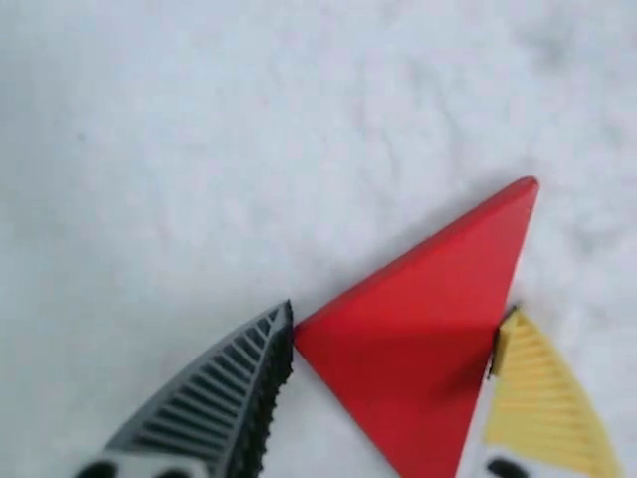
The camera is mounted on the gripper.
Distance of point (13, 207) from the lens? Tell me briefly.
11.8 cm or so.

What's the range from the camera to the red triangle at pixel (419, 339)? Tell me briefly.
Estimated at 11.2 cm.

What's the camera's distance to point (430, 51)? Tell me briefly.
Depth: 10.0 cm.

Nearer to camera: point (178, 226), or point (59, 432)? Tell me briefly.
Looks like point (178, 226).

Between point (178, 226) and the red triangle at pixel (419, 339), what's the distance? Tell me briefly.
Best guess: 6.7 cm.

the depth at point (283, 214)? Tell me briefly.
Estimated at 11.2 cm.

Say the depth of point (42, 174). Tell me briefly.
Looks like 11.5 cm.

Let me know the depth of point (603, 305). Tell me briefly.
11.1 cm or so.

